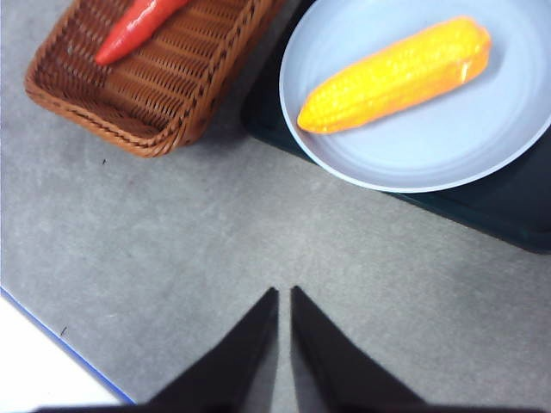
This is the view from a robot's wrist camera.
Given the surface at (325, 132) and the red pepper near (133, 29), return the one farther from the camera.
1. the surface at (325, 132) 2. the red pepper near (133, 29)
2. the red pepper near (133, 29)

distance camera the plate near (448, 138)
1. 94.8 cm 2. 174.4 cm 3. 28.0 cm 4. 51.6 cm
3. 28.0 cm

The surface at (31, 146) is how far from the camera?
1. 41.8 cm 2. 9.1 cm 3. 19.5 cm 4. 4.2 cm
1. 41.8 cm

